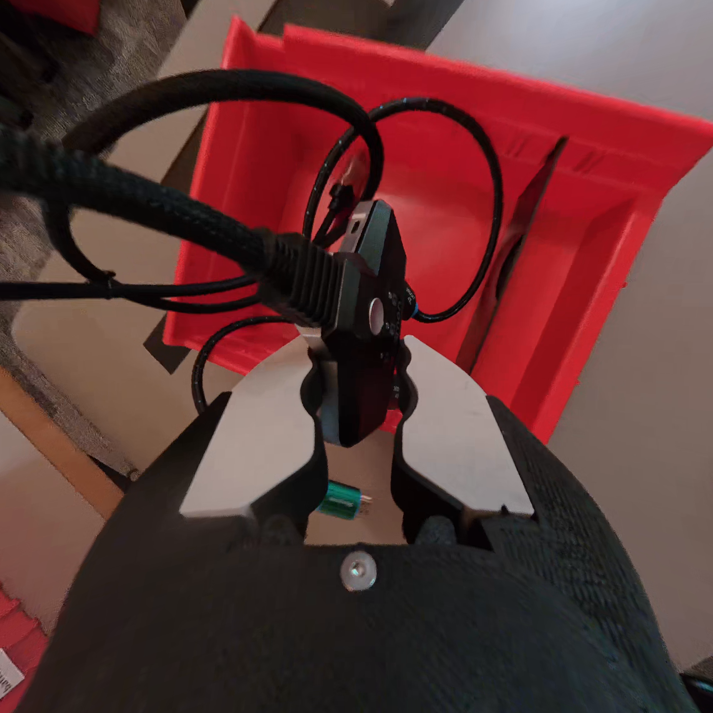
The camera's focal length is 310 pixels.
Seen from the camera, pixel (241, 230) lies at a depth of 0.07 m.
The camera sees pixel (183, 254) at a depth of 0.22 m.
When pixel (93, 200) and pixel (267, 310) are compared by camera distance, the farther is pixel (267, 310).
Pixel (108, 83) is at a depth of 1.10 m.
